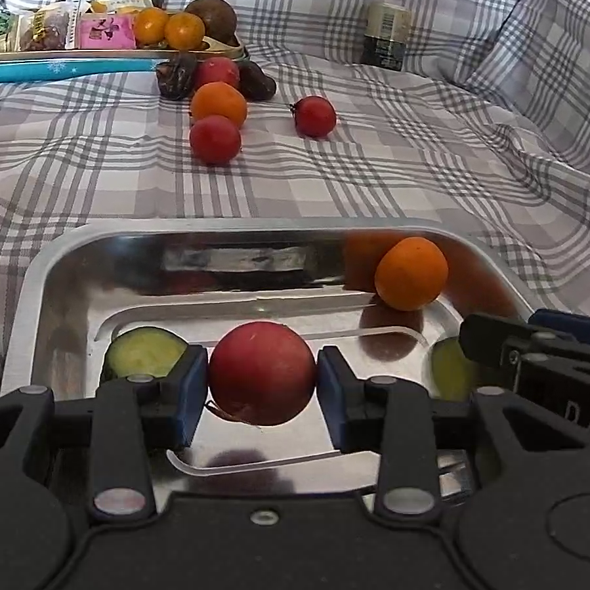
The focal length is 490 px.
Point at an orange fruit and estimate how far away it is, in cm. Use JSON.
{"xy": [219, 104], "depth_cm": 35.7}
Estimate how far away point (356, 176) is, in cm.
34.9
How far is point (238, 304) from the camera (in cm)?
25.1
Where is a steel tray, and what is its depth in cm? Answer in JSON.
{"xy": [45, 288], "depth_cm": 19.8}
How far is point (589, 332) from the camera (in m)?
0.163
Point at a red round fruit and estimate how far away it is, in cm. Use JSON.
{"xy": [262, 370], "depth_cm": 13.8}
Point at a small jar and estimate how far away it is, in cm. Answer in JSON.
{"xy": [386, 35], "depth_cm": 57.8}
